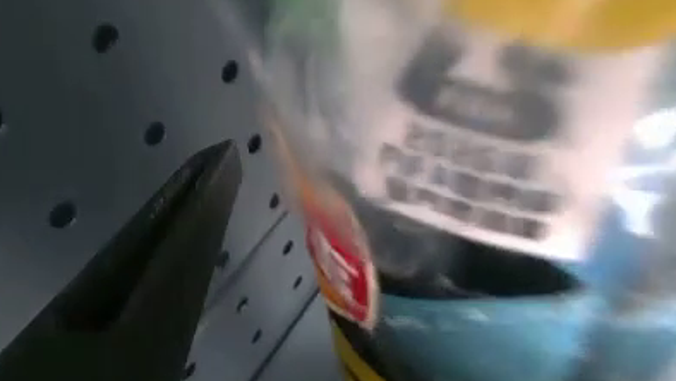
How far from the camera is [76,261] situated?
0.399 ft

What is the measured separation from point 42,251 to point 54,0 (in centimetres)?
4.7

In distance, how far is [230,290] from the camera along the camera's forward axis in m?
0.18

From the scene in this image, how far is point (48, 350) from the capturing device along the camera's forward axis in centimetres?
7.9

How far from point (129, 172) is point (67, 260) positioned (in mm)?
21

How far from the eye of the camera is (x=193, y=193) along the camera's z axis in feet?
0.36

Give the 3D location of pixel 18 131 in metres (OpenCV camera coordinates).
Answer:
(-0.053, -0.010, 0.101)

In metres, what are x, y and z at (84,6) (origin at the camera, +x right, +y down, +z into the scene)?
(-0.043, -0.032, 0.103)

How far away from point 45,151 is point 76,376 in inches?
1.87

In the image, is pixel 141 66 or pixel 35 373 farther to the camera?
pixel 141 66

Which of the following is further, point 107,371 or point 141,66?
point 141,66

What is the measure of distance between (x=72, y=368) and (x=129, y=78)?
2.38 inches

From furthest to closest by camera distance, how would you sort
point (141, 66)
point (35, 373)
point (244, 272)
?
point (244, 272), point (141, 66), point (35, 373)

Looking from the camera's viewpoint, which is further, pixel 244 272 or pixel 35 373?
pixel 244 272

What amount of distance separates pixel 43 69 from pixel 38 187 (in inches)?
0.86

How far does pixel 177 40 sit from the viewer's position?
0.403ft

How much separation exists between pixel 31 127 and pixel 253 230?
0.260ft

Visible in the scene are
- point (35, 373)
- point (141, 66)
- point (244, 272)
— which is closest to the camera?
point (35, 373)

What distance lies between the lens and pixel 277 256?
192mm

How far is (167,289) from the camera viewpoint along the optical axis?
9.4 cm

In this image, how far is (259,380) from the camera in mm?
210

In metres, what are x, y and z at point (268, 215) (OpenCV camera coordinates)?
(-0.021, 0.008, 0.178)

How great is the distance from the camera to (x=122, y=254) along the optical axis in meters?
0.09
